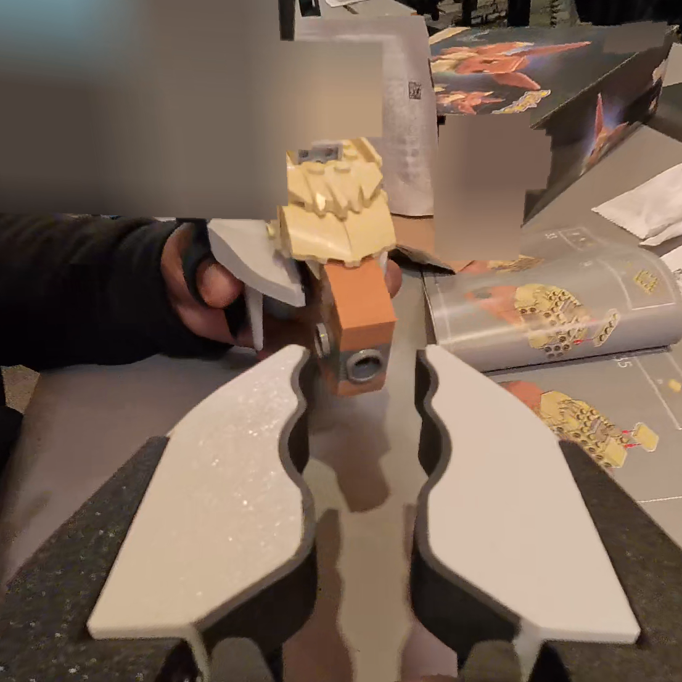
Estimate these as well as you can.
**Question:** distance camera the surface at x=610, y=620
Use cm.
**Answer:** 5.9 centimetres.

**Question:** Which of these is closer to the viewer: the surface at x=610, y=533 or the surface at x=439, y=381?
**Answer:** The surface at x=610, y=533.

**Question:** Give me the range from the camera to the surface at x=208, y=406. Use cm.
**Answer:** 10.2 centimetres.

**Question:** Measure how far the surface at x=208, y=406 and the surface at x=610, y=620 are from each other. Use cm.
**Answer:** 7.8 centimetres.

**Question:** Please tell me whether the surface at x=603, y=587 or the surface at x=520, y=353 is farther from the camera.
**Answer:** The surface at x=520, y=353.

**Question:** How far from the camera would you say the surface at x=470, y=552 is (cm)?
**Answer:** 6.9 centimetres.

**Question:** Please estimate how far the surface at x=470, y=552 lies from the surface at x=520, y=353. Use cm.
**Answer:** 20.9 centimetres.

